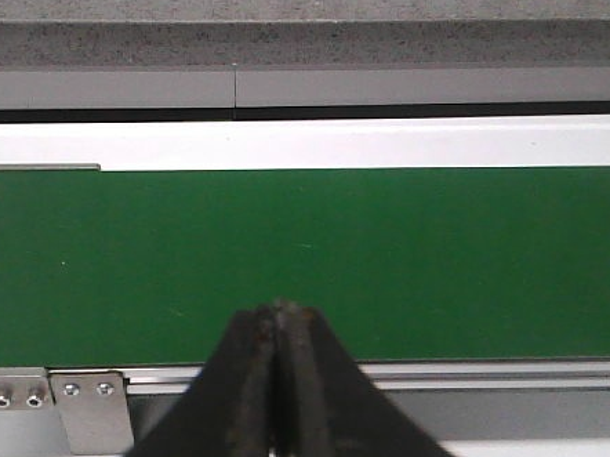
1. Give me the difference in range between the spot at (320, 160) and the spot at (64, 285), the first being farther. Measure in mm.
205 mm
2. What's the additional depth of the spot at (431, 316) compared with the spot at (294, 377)? Measure in mm.
257 mm
3. which one closer to camera, the spot at (198, 395) or the spot at (182, 330)?
The spot at (198, 395)
4. Check: the spot at (374, 102) nearer than 300 mm to camera? (Y/N)
N
